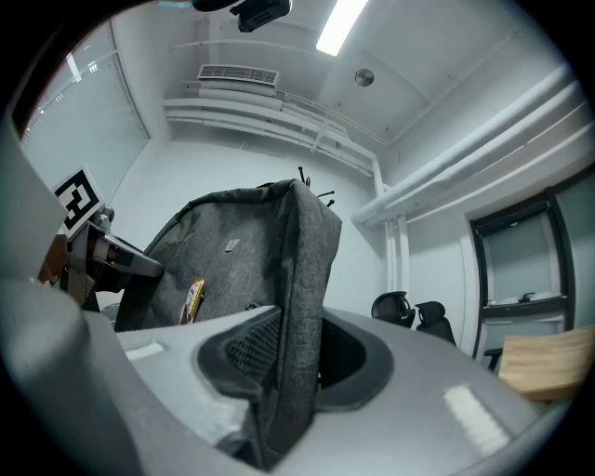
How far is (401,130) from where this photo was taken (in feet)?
4.611

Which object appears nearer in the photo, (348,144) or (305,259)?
(305,259)

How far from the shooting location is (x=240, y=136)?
1.593 m

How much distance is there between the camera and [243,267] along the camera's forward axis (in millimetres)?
145

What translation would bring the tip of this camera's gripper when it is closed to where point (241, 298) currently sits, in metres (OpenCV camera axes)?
(-0.050, 0.009, 0.021)

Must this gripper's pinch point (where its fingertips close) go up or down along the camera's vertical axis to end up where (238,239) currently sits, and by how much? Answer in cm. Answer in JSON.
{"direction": "up", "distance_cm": 4.9}

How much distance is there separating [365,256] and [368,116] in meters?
1.949

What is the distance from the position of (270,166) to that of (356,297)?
1.884m

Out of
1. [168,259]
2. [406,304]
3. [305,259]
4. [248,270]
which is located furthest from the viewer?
[406,304]

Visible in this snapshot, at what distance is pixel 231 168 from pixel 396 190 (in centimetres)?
176.1

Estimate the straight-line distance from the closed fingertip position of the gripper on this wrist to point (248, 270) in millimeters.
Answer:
61

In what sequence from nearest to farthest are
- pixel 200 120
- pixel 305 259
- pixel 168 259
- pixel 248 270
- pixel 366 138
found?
pixel 305 259 → pixel 248 270 → pixel 168 259 → pixel 200 120 → pixel 366 138

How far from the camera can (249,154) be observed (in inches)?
61.44

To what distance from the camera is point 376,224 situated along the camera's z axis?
1.780 m

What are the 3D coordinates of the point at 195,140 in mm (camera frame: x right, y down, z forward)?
(-1355, -1264, 1389)

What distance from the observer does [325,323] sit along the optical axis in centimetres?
8.2

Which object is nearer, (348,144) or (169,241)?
(169,241)

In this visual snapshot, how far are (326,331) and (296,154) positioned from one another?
2.069 metres

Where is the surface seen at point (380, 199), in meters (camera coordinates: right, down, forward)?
(0.851, -0.385, 1.308)

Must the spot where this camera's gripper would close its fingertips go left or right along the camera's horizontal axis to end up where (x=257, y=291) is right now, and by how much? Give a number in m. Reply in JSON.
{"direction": "left", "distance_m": 0.034}

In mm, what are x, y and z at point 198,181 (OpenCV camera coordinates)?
(-1094, -600, 1289)

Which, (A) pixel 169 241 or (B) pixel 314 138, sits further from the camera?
(B) pixel 314 138

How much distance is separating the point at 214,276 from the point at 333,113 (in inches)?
82.75

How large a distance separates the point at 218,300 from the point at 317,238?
4.76 inches

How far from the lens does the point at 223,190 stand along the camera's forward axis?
4.446 feet

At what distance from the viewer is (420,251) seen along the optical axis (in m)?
1.201

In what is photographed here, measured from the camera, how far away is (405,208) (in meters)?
1.251
